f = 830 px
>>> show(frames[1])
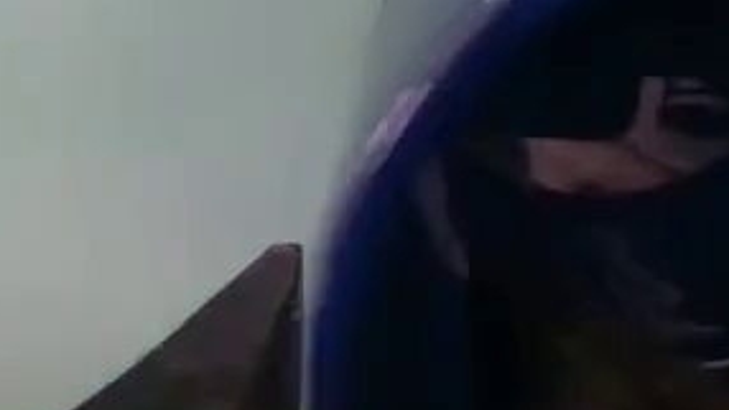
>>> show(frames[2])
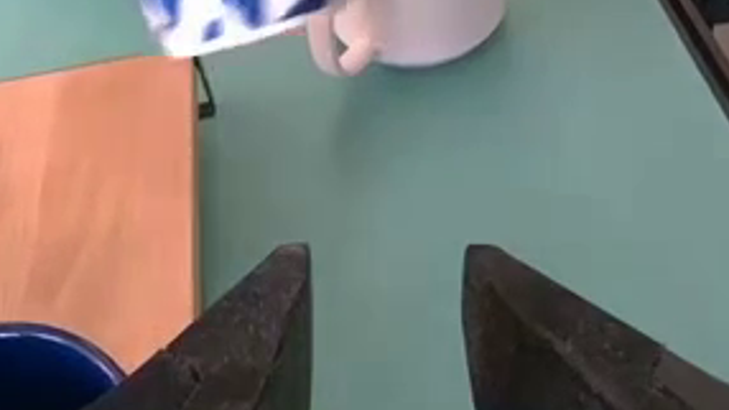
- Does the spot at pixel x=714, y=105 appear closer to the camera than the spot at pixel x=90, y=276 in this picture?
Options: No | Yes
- No
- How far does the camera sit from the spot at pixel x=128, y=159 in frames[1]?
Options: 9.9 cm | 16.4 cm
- 16.4 cm
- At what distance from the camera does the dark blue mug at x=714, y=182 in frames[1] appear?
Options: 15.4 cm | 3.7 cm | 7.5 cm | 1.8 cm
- 15.4 cm
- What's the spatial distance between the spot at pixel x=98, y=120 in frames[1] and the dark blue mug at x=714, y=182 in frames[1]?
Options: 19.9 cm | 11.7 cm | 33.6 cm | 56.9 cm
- 11.7 cm
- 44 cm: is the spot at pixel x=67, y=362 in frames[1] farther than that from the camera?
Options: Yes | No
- No
